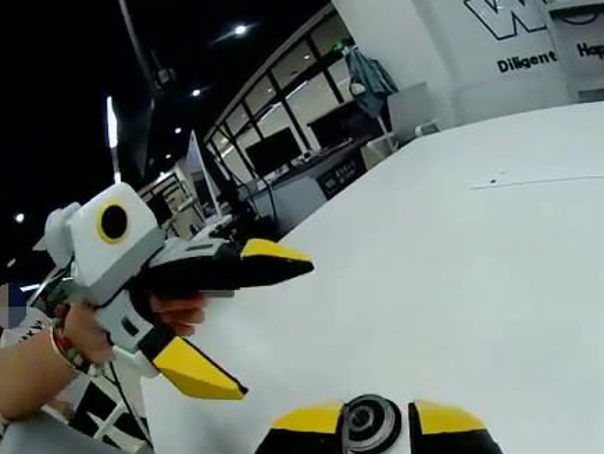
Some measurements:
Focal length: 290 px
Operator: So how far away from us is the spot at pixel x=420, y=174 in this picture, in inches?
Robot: 24.0 in
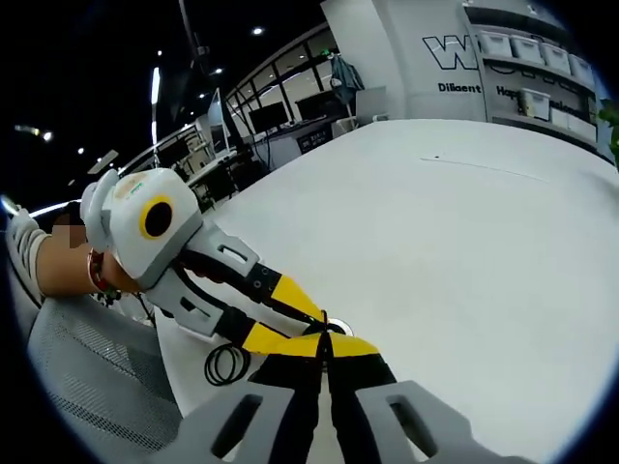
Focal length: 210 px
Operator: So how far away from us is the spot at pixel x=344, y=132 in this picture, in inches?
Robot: 82.4 in
